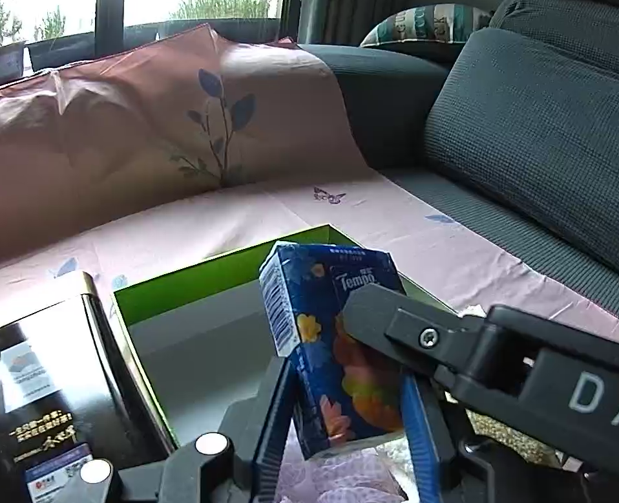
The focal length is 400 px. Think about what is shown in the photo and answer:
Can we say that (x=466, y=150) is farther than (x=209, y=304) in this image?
Yes

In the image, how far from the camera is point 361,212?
0.554 meters

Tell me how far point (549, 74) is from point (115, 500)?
82.3 cm

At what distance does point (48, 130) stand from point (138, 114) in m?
0.137

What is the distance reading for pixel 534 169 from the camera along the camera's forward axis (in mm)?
583

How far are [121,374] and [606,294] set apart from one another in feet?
1.905

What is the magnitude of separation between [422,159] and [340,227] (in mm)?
365

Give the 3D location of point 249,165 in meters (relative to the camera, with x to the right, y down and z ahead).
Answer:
(-0.093, -0.132, 0.597)

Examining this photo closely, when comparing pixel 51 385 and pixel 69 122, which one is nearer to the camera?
pixel 51 385

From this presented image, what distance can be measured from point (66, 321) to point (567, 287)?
1.796ft

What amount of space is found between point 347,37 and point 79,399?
125.6 centimetres

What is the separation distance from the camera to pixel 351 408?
10.5cm

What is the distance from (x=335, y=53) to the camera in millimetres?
715

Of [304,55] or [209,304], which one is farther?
[304,55]

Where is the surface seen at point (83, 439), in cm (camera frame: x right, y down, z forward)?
(-8.4, 6.5, 11.4)

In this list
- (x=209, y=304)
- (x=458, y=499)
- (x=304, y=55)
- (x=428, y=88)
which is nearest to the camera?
(x=458, y=499)

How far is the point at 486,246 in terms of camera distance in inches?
20.35

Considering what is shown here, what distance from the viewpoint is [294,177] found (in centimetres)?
63.2

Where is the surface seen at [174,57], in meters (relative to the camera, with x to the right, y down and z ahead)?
(-0.212, -0.293, 0.528)

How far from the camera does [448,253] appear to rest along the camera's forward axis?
0.483 metres

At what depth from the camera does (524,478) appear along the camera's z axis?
56 millimetres

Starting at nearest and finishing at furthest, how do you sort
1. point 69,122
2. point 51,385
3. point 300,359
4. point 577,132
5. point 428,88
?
point 300,359 → point 51,385 → point 69,122 → point 577,132 → point 428,88

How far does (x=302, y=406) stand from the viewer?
10.9cm
